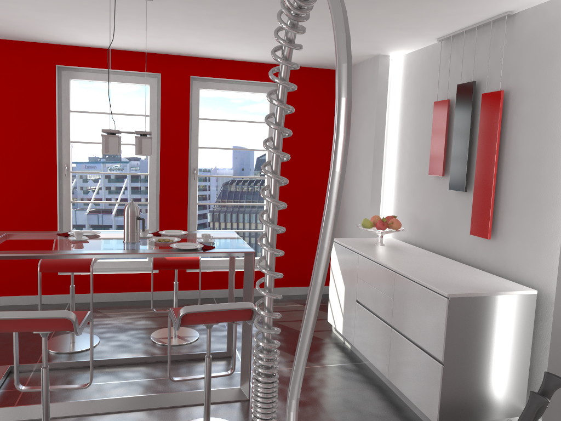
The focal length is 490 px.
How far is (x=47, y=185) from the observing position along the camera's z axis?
16.0 ft

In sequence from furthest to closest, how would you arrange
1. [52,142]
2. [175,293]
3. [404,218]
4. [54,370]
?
[52,142] → [404,218] → [175,293] → [54,370]

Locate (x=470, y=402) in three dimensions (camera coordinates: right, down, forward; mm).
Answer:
(1116, 1129, 2856)

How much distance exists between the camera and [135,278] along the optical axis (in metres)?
5.20

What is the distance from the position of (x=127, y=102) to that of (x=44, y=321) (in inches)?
130

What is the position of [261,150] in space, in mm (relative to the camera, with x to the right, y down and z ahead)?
(-221, -680, 5509)

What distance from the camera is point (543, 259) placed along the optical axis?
2932 millimetres

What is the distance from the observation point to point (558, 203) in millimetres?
2831

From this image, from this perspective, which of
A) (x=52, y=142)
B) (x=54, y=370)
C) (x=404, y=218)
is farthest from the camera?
(x=52, y=142)

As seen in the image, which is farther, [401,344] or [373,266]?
[373,266]

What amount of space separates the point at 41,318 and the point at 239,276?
3343 mm

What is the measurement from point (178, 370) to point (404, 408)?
1.63 m

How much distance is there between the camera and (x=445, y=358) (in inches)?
109

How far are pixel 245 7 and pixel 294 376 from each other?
3.23 m

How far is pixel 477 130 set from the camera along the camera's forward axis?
3539 millimetres

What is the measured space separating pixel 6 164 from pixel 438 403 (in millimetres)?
4369

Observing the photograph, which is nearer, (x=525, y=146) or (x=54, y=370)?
(x=525, y=146)

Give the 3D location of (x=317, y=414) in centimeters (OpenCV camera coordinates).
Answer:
(23, 129, 306)

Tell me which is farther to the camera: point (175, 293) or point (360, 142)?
point (360, 142)

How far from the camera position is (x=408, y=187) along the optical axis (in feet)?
14.7

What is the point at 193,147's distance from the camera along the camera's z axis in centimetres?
530

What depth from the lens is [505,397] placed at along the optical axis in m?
2.92

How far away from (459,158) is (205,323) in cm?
229
